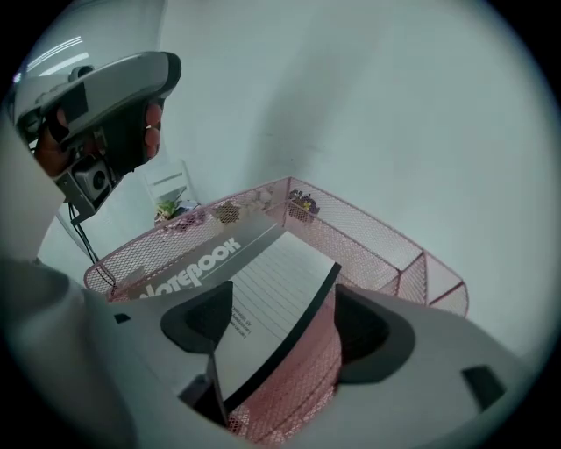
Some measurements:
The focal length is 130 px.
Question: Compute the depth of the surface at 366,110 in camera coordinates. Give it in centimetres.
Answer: 23.1 centimeters

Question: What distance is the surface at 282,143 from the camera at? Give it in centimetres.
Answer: 40.9 centimeters

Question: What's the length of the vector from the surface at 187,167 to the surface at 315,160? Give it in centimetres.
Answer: 94.4 centimeters

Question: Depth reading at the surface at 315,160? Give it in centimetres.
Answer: 37.4 centimeters

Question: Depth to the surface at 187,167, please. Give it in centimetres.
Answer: 82.5 centimeters

